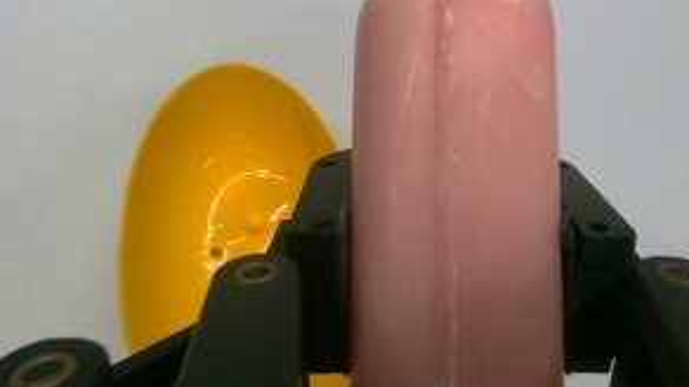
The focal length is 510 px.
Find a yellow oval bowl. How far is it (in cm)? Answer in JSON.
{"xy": [206, 215], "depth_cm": 18.0}
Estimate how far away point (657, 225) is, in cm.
22.9
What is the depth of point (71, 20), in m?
0.216
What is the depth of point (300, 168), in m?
0.183
